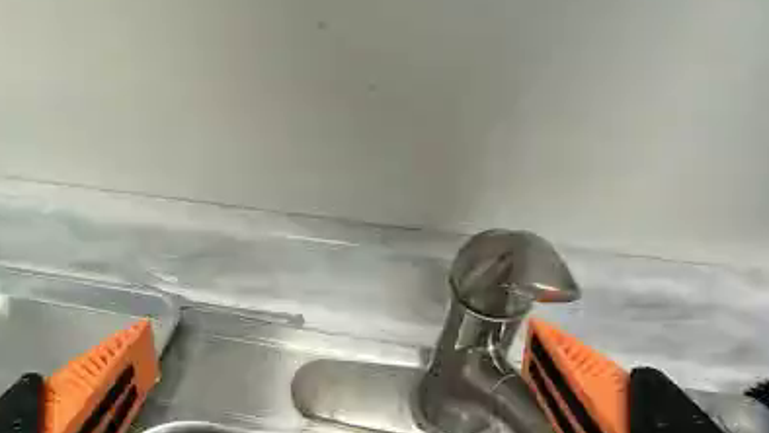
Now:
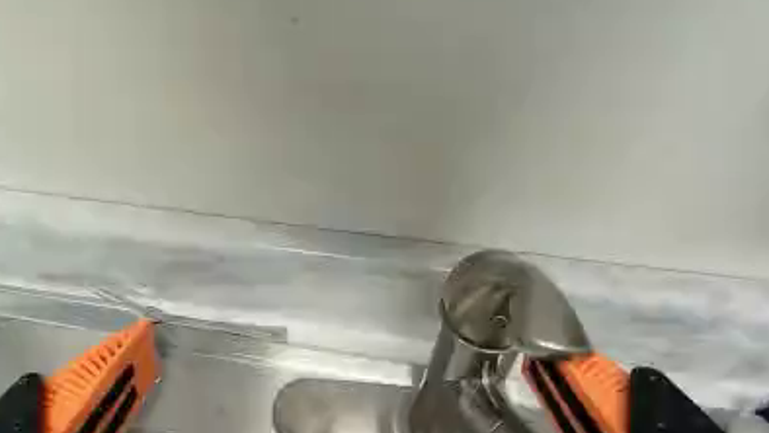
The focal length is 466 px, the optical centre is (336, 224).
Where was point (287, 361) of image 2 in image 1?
[303, 344]
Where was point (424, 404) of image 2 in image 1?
[433, 377]
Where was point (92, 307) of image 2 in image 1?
[122, 292]
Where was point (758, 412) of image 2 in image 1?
[746, 393]
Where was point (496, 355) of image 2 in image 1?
[500, 324]
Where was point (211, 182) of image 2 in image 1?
[237, 175]
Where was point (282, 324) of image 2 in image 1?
[298, 310]
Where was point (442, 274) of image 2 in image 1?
[451, 257]
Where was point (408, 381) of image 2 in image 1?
[417, 362]
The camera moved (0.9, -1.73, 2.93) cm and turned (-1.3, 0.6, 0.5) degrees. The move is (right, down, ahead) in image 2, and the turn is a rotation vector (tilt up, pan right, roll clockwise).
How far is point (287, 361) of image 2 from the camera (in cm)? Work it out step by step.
In image 1: (303, 344)
Lens distortion: small
Without the rotation = (303, 344) rotated by (1.3, -0.6, -0.5) degrees = (299, 333)
Disparity in y = 333 - 361 = -28 px
Pixels from centre = 333 - 224 = 109 px
Depth = (focal length · move down - pixels from centre · move ahead) / disparity = (466 · (-1.73) - 109 · 2.93) / (-28) = (-806.18 - 319.37) / (-28) = -1125.55 / (-28) = 40.2 cm
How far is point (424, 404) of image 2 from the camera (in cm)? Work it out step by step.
In image 1: (433, 377)
Lens distortion: small
Without the rotation = (433, 377) rotated by (1.3, -0.6, -0.5) degrees = (429, 364)
Disparity in y = 364 - 404 = -40 px
Pixels from centre = 364 - 224 = 140 px
Depth = (focal length · move down - pixels from centre · move ahead) / disparity = (466 · (-1.73) - 140 · 2.93) / (-40) = (-806.18 - 410.2) / (-40) = -1216.38 / (-40) = 30.4 cm
